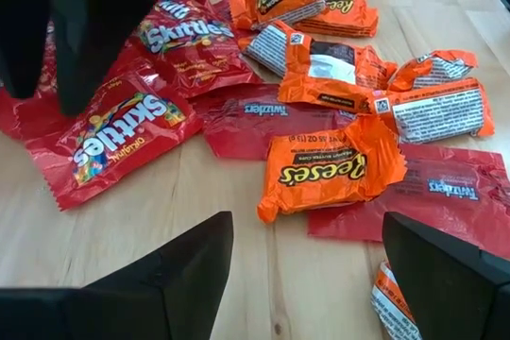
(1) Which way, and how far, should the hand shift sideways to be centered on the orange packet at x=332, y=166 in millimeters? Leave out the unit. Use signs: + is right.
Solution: 13
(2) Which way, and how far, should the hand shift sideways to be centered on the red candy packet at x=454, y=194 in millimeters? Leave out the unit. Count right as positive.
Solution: 77
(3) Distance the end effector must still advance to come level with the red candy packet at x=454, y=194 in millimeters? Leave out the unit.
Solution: 49
